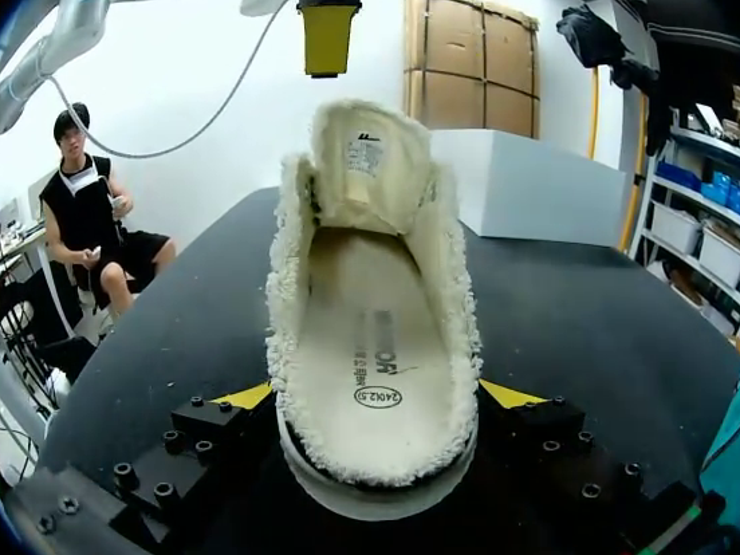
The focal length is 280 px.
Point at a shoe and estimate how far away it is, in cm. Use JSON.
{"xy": [374, 342], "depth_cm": 12.7}
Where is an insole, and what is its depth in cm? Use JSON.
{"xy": [372, 370], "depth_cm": 11.2}
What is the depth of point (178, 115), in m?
1.096
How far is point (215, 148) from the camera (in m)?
1.250
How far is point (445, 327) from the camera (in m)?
0.101
